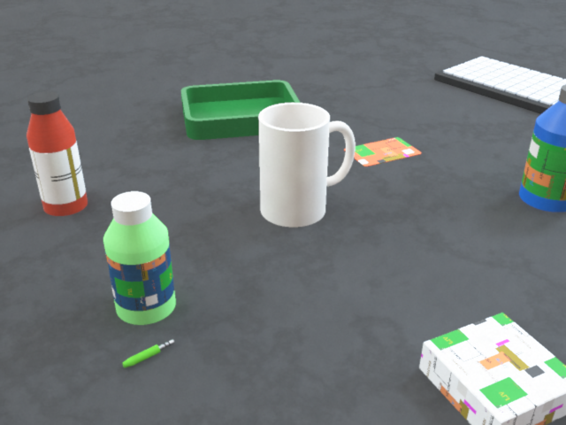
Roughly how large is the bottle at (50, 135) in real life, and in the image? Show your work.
True size ≈ 13.0 cm
Endpoints: (42, 92), (66, 214)
Size in pixels = √((66 − 42)² + (214 − 92)²) = 124 px
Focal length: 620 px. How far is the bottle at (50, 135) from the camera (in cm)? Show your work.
Depth = focal length × true size ÷ size in pixels = 620 × 13.0 ÷ 124 = 65.0 cm
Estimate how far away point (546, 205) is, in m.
0.678
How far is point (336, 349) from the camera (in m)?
0.500
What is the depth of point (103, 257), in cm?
60.6
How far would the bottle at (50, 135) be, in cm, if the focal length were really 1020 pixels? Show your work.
Depth = focal length × true size ÷ size in pixels = 1020 × 13.0 ÷ 124 = 106.9 cm
